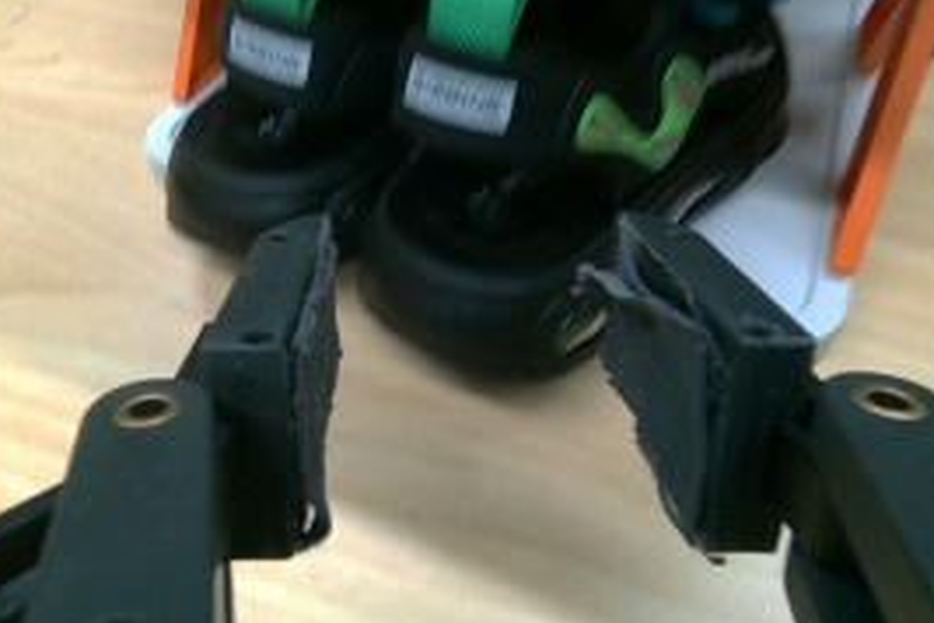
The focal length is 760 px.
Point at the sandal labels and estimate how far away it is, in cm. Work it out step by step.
Pixel: (456, 92)
Endpoints: (406, 81), (510, 111)
Apparent size = sqrt((510 - 406)^2 + (111 - 81)^2) = 108 px
Physical size ≈ 2.7 cm
Distance from the camera = focal length * physical size / apparent size = 760 * 2.7 / 108 = 19.0 cm
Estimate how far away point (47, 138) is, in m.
0.306
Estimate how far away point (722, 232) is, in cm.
23.2
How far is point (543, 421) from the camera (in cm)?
20.4
